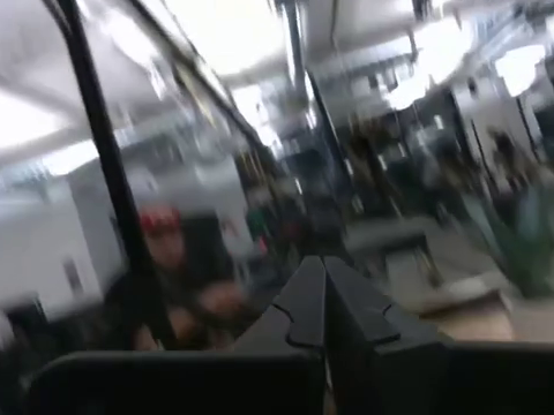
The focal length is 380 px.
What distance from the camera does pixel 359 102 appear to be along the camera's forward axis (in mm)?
4288

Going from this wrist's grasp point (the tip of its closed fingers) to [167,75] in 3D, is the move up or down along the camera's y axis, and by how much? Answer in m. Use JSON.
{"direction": "up", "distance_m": 1.193}

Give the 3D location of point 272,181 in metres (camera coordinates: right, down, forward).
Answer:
(-0.038, -0.270, 3.901)

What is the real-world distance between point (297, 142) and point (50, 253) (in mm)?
2645

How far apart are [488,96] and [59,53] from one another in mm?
4351

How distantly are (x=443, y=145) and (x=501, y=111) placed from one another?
0.76m

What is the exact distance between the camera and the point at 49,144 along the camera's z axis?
354.3 centimetres

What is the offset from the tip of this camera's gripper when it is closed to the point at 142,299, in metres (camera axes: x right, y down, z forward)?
(-0.290, 0.170, 0.665)

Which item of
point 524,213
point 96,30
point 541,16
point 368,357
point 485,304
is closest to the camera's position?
point 368,357

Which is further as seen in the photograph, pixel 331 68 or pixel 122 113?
pixel 331 68

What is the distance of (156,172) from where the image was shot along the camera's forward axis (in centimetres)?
381.3

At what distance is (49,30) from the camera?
9.002ft

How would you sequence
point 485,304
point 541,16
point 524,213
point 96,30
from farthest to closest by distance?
point 541,16 > point 96,30 > point 485,304 > point 524,213

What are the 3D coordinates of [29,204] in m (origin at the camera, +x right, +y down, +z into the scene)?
(-2.311, -0.027, 3.527)

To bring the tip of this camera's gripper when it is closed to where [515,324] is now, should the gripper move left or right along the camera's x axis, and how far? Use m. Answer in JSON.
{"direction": "right", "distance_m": 0.338}

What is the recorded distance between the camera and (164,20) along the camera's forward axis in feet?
9.38

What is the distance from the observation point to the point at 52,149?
356.0cm

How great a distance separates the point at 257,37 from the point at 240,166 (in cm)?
125.3

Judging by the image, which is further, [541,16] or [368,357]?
[541,16]

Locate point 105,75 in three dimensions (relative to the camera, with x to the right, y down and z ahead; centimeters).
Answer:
(-142.6, -110.2, 314.0)

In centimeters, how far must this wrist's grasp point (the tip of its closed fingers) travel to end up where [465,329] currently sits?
70.6

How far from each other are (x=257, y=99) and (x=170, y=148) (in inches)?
42.09

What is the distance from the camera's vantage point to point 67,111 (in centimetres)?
339.7

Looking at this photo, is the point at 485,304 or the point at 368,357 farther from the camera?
the point at 485,304

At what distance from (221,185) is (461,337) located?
3389 mm

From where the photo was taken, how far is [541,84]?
13.634ft

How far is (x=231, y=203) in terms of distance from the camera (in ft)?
12.74
